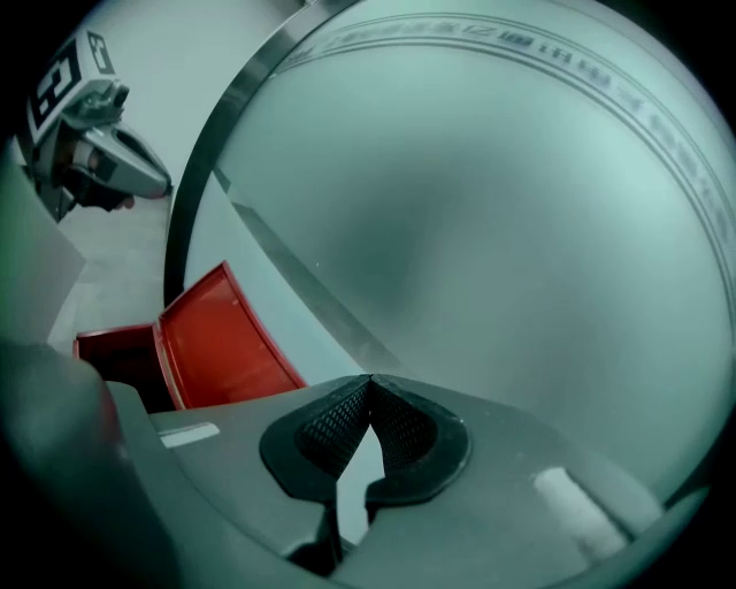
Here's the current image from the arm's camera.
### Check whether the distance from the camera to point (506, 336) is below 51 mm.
no

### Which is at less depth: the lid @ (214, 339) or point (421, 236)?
point (421, 236)

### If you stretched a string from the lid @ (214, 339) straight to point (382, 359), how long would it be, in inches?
11.8 in

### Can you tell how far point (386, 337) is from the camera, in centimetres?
17.6 cm

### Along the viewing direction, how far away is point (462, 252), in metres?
0.140 m

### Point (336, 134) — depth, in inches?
7.7 in

